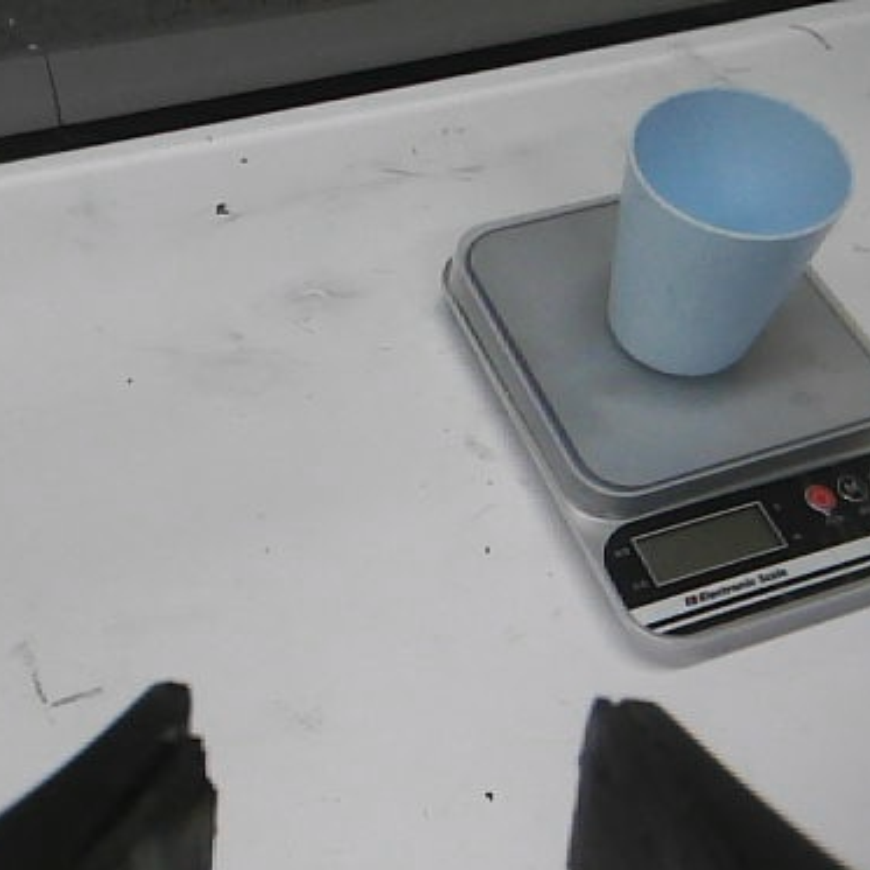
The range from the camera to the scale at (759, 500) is 429 millimeters.
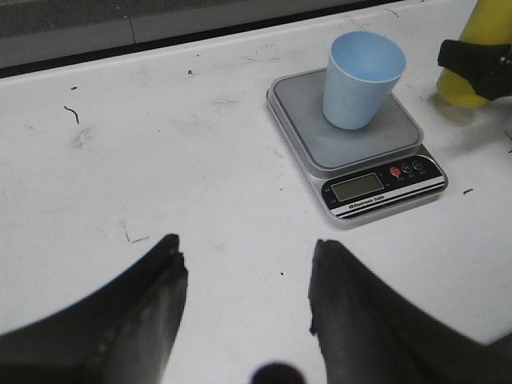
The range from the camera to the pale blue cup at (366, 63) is 424 millimeters.
